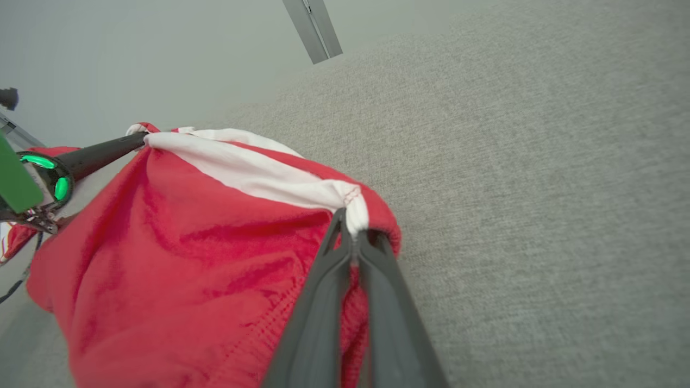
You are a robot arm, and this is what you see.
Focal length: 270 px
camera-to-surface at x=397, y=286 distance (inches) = 2.7
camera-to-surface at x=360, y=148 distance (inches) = 6.7
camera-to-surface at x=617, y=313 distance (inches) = 3.2
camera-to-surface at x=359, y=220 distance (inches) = 3.5
